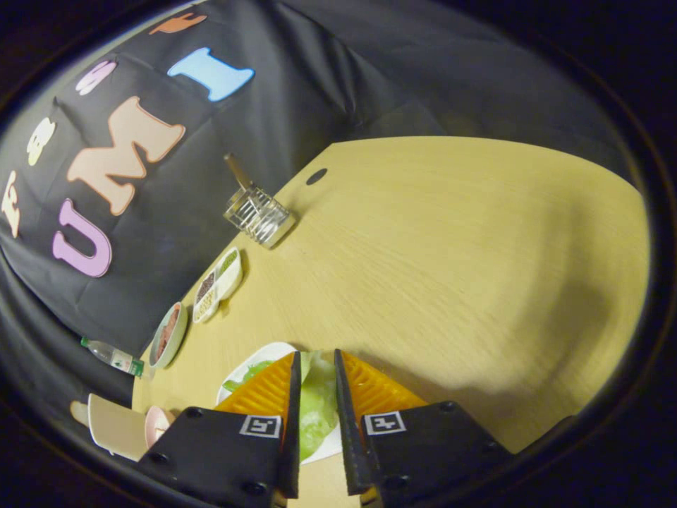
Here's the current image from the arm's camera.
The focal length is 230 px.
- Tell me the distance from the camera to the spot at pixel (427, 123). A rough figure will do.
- I'd say 63 cm.
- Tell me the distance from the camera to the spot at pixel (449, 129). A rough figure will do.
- I'd say 58 cm.
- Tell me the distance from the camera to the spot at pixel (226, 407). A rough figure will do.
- I'd say 7 cm.
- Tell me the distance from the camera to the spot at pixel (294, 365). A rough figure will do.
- I'd say 12 cm.
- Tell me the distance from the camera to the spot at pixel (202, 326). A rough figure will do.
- I'd say 36 cm.
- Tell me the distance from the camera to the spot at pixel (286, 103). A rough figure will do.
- I'd say 53 cm.
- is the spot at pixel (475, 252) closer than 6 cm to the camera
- no
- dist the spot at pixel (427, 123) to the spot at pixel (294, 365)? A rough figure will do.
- approx 84 cm
